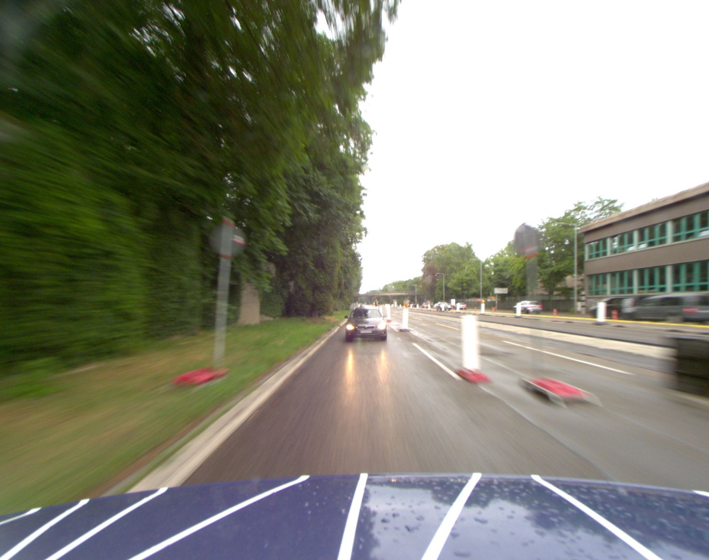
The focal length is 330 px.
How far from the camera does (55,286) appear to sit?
5.88 metres

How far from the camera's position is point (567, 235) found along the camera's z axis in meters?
39.8

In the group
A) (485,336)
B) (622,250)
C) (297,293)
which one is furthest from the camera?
(622,250)

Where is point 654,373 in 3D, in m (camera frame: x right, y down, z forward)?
(6.95, 2.18, 7.36)

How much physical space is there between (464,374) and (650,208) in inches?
1405

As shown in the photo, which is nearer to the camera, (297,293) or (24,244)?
(24,244)

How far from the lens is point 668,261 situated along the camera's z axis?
94.4 feet

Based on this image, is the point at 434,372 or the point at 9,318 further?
the point at 434,372

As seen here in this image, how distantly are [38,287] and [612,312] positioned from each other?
28.1 m

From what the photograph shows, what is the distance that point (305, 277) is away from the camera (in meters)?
29.1

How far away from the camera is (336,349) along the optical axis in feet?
40.9

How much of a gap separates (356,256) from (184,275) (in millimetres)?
52550

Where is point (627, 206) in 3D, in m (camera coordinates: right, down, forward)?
(33.60, -8.88, 40.82)

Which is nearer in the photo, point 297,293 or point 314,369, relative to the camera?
point 314,369

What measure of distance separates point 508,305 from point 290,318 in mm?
49727

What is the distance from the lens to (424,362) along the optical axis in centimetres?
963

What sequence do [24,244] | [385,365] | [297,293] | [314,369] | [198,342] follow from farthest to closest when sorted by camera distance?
[297,293] → [198,342] → [385,365] → [314,369] → [24,244]

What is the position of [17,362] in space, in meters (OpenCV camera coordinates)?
(-5.19, 1.29, 5.24)

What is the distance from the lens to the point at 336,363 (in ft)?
31.3

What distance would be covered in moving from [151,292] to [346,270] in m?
40.2

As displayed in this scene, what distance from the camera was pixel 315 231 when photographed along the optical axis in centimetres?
2325

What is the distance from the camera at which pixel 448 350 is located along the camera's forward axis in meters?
12.0

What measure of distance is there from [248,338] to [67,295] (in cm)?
724
